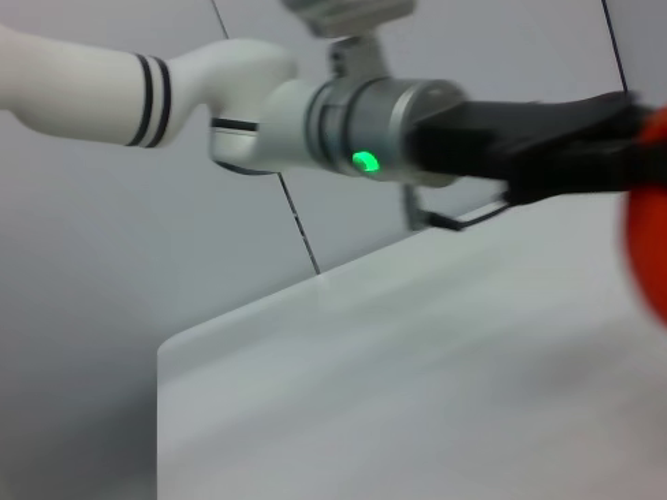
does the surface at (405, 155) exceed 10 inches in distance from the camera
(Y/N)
Y
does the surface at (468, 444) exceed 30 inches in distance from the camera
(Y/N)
N
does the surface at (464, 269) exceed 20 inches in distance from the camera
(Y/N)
Y
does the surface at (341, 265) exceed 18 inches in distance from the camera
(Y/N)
Y
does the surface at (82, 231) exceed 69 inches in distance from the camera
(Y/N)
N
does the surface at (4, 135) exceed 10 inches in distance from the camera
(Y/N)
Y
